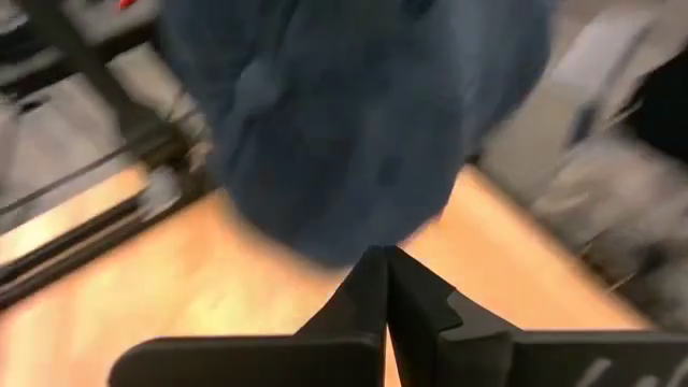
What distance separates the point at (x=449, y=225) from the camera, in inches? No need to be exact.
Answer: Looks like 18 in.
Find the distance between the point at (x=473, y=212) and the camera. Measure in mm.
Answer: It's about 451 mm away.
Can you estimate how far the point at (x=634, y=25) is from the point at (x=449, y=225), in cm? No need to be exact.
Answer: roughly 63 cm
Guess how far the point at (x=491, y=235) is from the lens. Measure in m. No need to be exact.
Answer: 0.43 m, roughly.
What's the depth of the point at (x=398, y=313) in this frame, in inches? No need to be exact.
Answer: Close to 3 in.
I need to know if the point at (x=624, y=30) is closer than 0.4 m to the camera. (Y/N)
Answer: N
